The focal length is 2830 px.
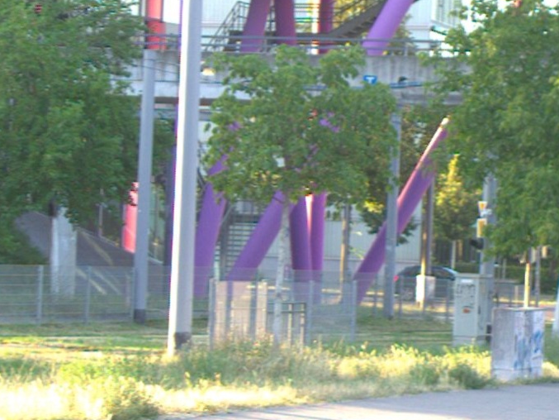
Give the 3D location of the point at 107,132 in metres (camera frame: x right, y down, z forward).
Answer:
(-3.92, -1.75, 64.66)

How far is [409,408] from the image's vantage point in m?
29.0

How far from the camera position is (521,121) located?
5535 cm

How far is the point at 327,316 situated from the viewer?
45.1m

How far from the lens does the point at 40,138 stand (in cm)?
6601

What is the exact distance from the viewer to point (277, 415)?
2660 centimetres

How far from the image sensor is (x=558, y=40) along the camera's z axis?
56.8 metres

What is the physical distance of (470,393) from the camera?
32.9m

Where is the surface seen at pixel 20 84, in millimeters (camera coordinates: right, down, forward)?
(-6009, -2897, 65605)

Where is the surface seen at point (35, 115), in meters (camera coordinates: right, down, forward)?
(-5.75, -2.21, 66.49)

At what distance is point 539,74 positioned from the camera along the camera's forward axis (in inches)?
2150

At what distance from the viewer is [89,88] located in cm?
6624
